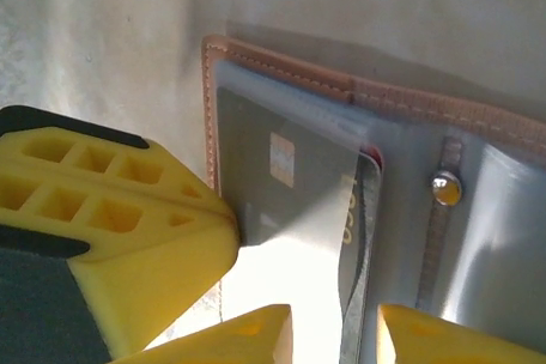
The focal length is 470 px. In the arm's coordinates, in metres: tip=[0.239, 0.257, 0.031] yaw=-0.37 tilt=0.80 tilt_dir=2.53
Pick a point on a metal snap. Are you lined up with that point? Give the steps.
Metal snap: at (443, 186)
Spot straight below the gripper: (372, 304)
Gap right in the picture ≈ 0.012 m
Gap up in the picture ≈ 0.028 m
Picture right, in the arm's axes = (cos(yaw), sin(yaw)) = (cos(-0.37), sin(-0.37)) = (0.932, -0.362)
Picture up, in the arm's axes = (-sin(yaw), cos(yaw)) = (0.362, 0.932)
Move = gap right × picture right + gap up × picture up = 0.012 × (0.932, -0.362) + 0.028 × (0.362, 0.932) = (0.021, 0.022) m
Target = tip + move = (0.239, 0.257) + (0.021, 0.022) = (0.260, 0.279) m
Distance to move = √(0.021² + 0.022²) = 0.030 m
Lined up (within 0.02 m)? 0.030 ≥ 0.02, so no
